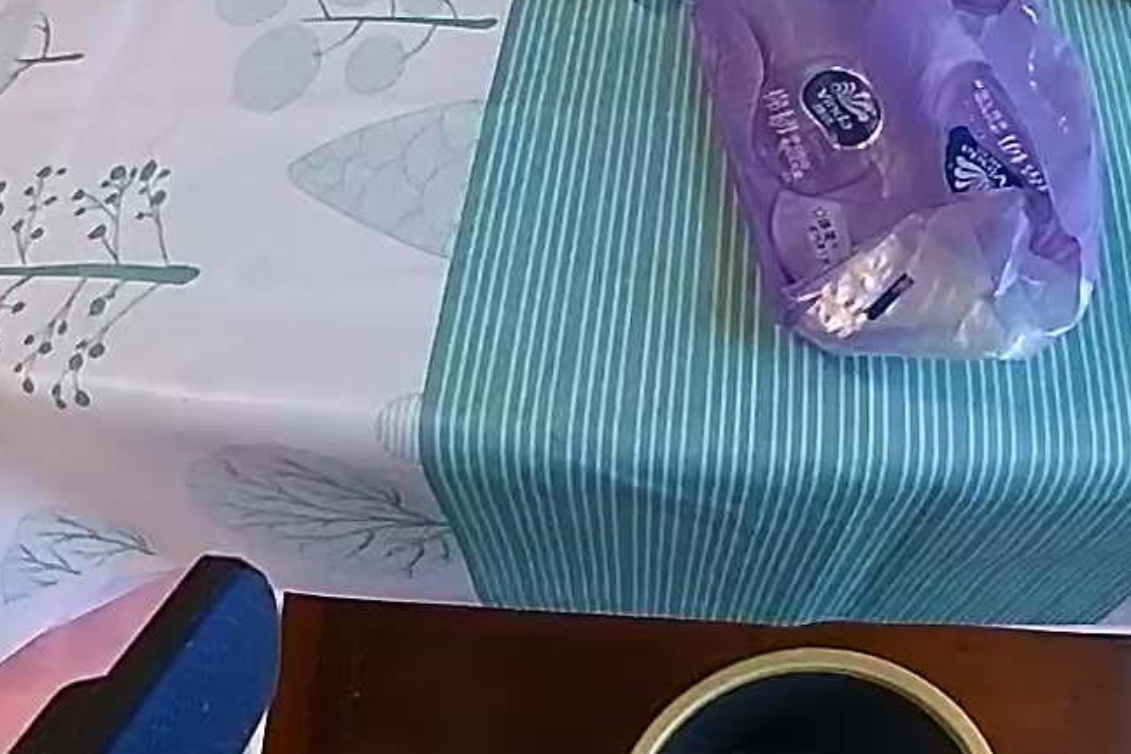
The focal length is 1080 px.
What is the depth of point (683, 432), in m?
0.264
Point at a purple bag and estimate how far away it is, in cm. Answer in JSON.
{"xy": [902, 118], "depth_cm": 27.9}
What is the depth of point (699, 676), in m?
0.848
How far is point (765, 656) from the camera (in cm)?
62.7
